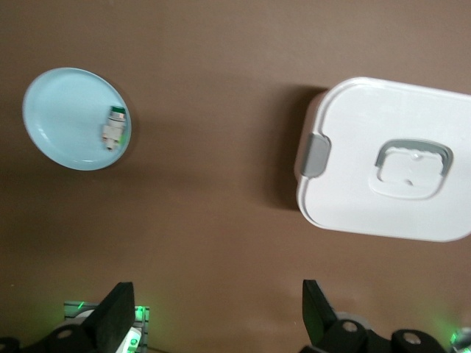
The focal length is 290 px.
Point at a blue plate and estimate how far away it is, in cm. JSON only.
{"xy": [68, 102], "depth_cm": 51.7}
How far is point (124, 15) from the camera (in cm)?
47.8
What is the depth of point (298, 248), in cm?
65.3
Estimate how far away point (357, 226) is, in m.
0.465
